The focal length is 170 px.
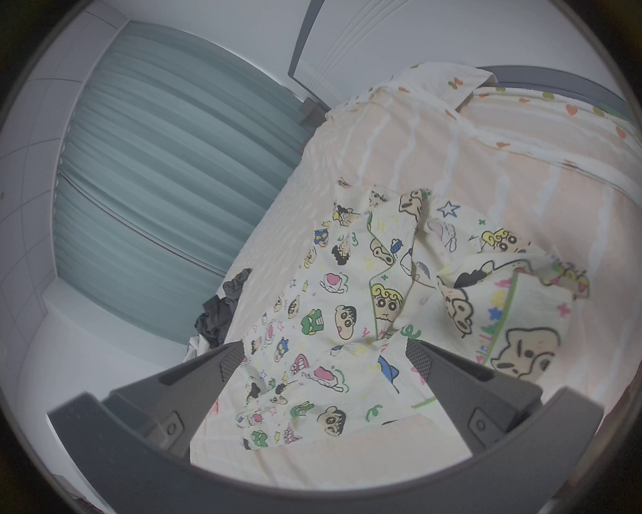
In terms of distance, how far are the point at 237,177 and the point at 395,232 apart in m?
1.474

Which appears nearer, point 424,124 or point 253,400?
point 424,124

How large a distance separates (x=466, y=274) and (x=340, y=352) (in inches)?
6.96

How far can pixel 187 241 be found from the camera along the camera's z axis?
139.1 cm

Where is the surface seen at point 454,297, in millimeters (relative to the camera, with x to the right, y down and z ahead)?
(112, 34, 121)

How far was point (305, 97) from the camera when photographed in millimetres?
1038

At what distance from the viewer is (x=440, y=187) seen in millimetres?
188

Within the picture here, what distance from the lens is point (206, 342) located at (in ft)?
2.115

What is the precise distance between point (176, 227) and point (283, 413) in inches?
68.31

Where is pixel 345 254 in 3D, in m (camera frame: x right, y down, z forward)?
(0.044, -0.005, 0.302)

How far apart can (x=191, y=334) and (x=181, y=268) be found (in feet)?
3.530

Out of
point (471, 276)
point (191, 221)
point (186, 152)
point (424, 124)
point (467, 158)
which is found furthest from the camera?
point (191, 221)

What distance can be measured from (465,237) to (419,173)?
0.118 metres

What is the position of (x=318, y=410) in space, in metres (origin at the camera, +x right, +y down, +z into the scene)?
(-0.003, 0.206, 0.187)

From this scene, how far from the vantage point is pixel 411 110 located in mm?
207

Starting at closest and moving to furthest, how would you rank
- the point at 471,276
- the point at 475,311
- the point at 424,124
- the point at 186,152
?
the point at 475,311, the point at 471,276, the point at 424,124, the point at 186,152

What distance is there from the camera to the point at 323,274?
315 millimetres

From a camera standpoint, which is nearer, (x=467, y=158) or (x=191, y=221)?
(x=467, y=158)

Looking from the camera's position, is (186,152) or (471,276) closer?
(471,276)

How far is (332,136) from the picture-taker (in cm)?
41.5

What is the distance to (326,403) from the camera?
0.189m

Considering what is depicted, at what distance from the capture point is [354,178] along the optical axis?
31.6cm

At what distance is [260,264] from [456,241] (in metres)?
0.693
